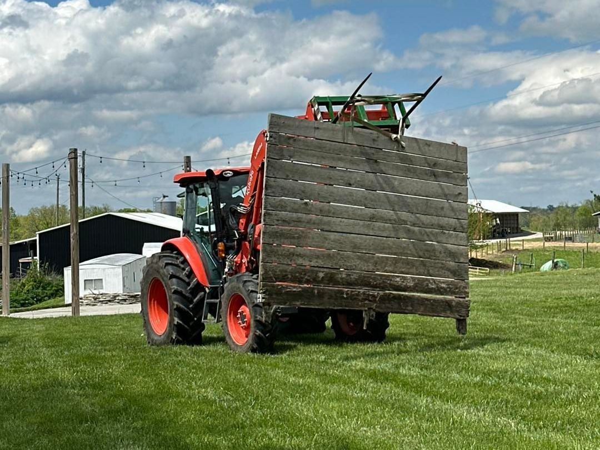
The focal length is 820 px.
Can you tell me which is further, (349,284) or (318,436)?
(349,284)

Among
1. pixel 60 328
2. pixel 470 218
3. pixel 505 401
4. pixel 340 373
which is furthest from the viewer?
pixel 470 218

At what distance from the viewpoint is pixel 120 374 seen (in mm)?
9234

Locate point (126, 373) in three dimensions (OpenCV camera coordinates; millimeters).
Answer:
(-1959, 1682, 9305)

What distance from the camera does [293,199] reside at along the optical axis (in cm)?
1013

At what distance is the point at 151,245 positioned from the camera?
1756 inches

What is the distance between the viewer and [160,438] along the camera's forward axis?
6176mm

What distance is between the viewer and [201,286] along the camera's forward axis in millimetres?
12680

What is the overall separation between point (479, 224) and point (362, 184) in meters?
48.7

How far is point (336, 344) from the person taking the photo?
39.7ft

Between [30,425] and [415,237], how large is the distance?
19.2ft

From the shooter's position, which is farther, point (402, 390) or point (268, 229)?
point (268, 229)

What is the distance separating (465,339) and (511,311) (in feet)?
18.8

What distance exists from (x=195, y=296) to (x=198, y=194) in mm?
1675

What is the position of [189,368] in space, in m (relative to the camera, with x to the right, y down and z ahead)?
(-1.27, 1.66, 9.49)

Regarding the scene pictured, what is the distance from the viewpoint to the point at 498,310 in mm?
17734

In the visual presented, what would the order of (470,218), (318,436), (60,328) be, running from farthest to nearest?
1. (470,218)
2. (60,328)
3. (318,436)

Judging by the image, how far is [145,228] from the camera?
5281 cm

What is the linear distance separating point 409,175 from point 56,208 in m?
71.1

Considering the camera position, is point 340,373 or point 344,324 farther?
point 344,324

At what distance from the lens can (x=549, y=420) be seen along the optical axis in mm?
6527

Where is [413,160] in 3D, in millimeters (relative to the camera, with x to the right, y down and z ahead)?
(1521, -866, 11000)

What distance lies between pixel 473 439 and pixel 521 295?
1706cm
